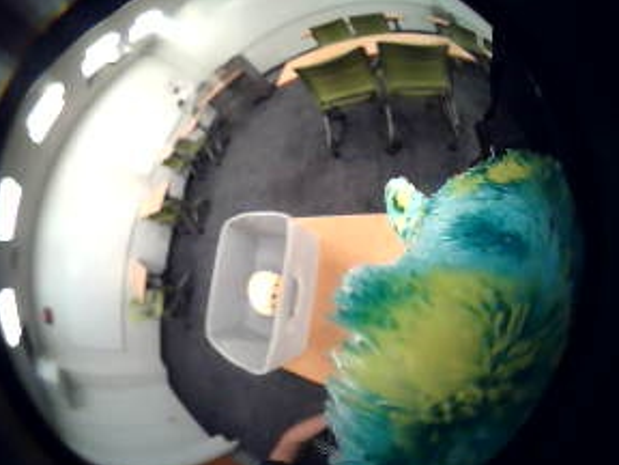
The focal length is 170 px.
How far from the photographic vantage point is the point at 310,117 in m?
1.695

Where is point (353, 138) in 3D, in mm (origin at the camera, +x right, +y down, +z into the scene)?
(440, -834, 1410)

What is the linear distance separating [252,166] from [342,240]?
1.741 m

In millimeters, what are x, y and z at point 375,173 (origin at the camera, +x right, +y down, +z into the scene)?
(527, -446, 1259)

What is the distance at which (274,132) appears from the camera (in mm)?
1858

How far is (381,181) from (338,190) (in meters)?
0.338

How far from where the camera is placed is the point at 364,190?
1259 millimetres

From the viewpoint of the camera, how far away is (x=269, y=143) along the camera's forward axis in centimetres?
182.6

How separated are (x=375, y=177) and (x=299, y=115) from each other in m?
1.277

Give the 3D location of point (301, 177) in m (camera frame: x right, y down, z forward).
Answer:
(-0.055, -0.505, 1.504)

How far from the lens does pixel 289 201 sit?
148.5 centimetres

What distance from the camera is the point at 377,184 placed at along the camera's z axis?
1.231m

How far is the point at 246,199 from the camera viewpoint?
170.8 centimetres

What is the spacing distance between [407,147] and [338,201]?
2.412 feet

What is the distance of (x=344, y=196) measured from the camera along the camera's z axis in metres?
1.305

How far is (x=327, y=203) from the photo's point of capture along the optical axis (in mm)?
1344
